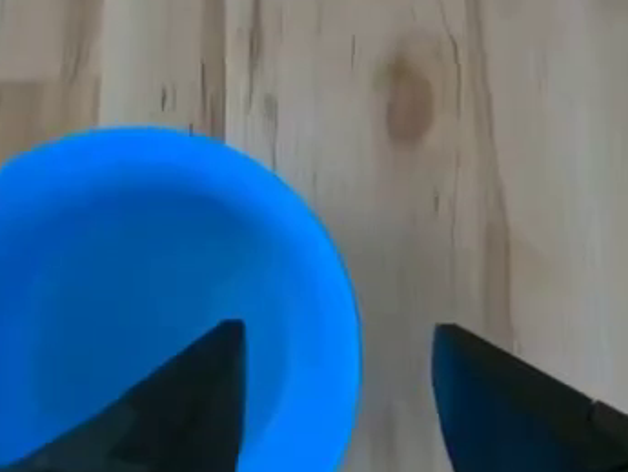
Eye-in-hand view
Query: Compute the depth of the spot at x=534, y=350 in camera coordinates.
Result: Somewhere near 20.2 centimeters.
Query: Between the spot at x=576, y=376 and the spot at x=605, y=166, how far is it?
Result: approx 7.6 centimeters
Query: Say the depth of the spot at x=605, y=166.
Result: Its depth is about 21.5 centimeters.
